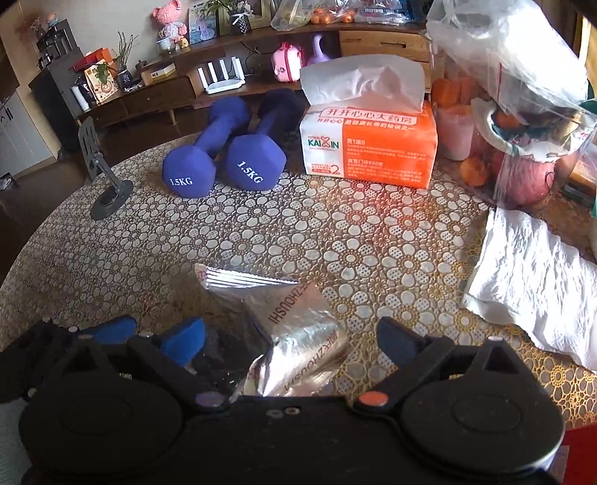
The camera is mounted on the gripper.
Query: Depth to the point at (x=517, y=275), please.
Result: About 18 cm.
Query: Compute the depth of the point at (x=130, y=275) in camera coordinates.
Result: Somewhere near 26 cm.
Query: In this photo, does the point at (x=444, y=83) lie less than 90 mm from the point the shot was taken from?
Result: no
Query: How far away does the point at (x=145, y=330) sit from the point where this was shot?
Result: About 22 cm from the camera.
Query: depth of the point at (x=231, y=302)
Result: Roughly 16 cm from the viewpoint.
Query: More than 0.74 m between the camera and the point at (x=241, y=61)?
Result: yes
